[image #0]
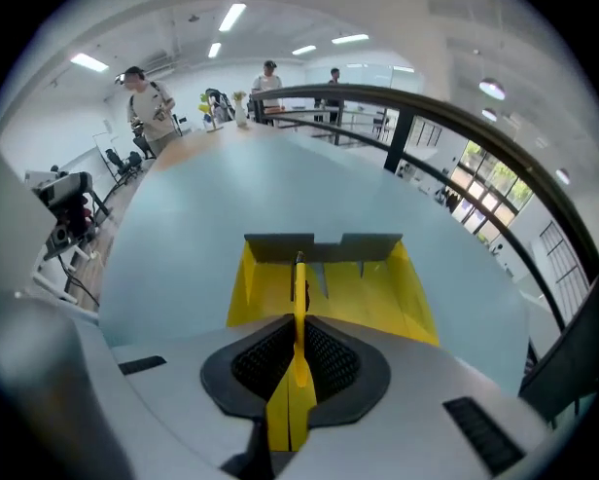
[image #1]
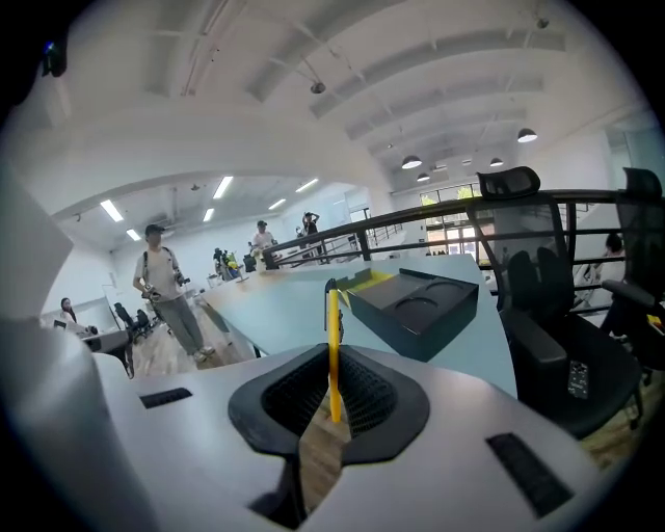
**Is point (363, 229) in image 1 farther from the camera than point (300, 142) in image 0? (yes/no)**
yes

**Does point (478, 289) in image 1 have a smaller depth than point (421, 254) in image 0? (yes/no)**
no

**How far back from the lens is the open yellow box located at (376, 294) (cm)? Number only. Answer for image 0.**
16.1

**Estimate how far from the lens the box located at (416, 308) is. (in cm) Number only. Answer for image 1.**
26.3

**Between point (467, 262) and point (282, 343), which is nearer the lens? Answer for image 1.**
point (282, 343)

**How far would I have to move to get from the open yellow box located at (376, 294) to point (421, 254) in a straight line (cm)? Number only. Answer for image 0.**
13.2

